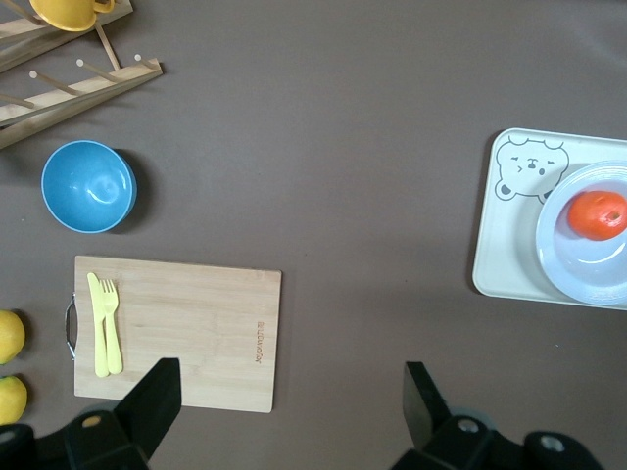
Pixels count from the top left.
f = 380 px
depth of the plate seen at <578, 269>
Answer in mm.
About 606 millimeters.
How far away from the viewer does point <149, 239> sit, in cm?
The camera is 60.7 centimeters from point <149, 239>.
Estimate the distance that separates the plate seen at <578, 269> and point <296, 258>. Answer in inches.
Best guess: 17.9 inches.
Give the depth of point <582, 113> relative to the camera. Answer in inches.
About 23.1 inches from the camera.
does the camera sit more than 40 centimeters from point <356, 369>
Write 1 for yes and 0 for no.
1
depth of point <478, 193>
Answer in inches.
I'd say 23.6 inches.
